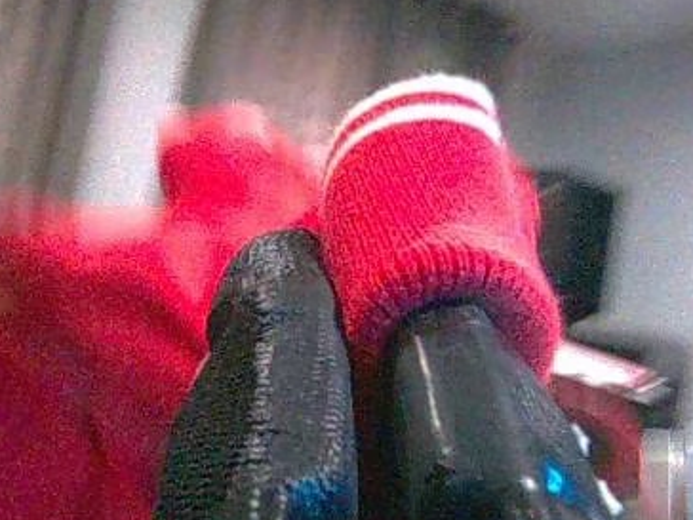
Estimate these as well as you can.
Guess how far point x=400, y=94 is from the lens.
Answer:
The camera sees point x=400, y=94 at a depth of 10.2cm.
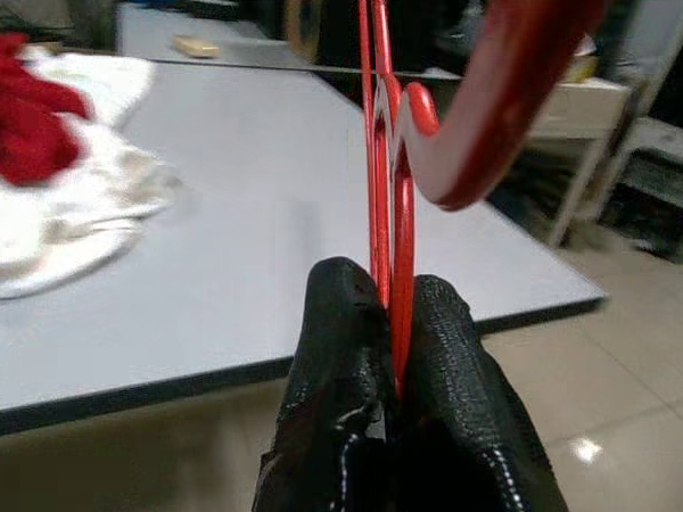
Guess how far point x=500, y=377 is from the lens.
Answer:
The camera sees point x=500, y=377 at a depth of 6.4cm.
